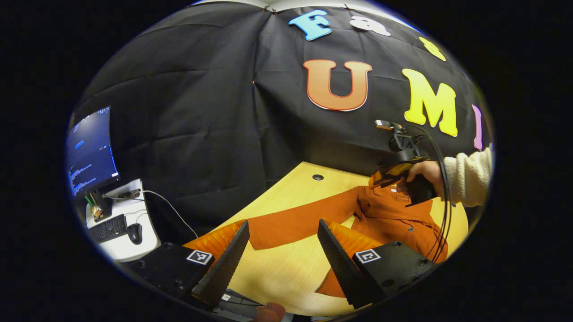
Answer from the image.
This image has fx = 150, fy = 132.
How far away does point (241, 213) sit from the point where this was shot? 403 millimeters.
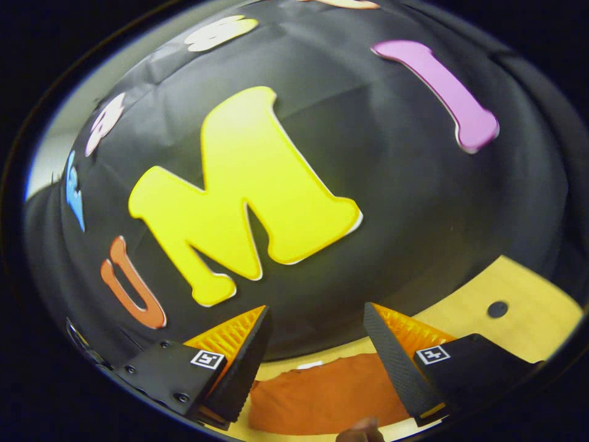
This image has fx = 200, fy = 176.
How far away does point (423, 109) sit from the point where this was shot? 270 millimeters.
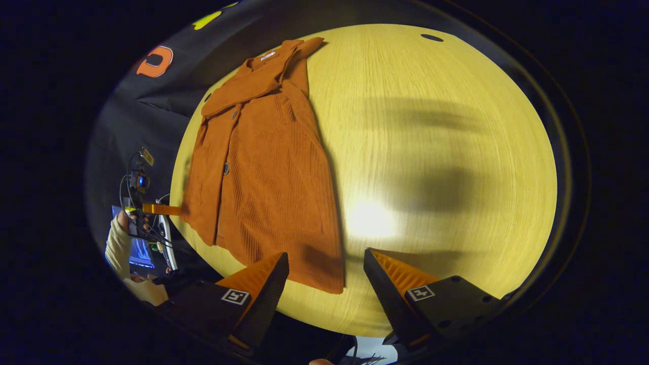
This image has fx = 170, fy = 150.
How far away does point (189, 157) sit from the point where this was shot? 392 millimeters.
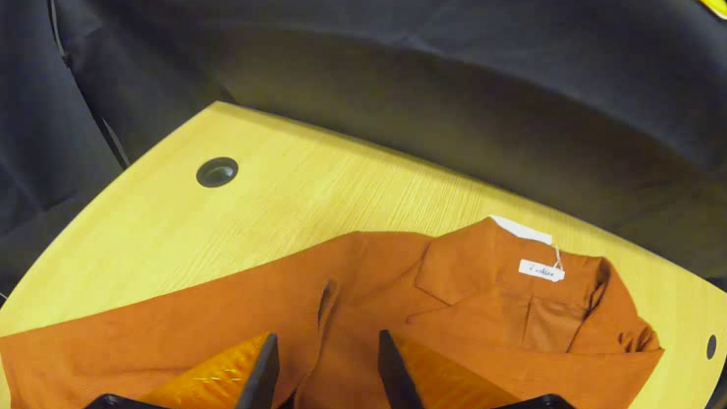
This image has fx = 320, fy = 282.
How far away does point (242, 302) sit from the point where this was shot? 247 millimeters.
